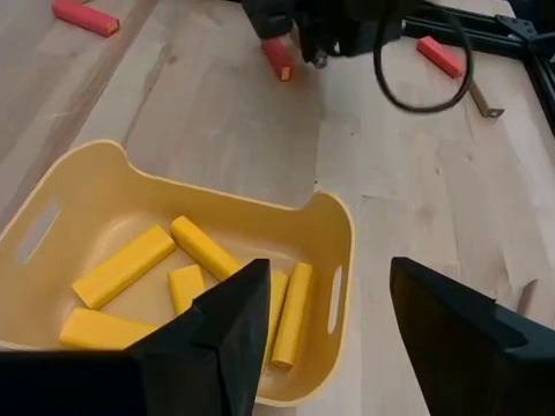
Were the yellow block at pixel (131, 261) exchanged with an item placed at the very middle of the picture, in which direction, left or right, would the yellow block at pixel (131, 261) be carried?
right
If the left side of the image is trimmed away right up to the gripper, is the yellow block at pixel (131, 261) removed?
yes
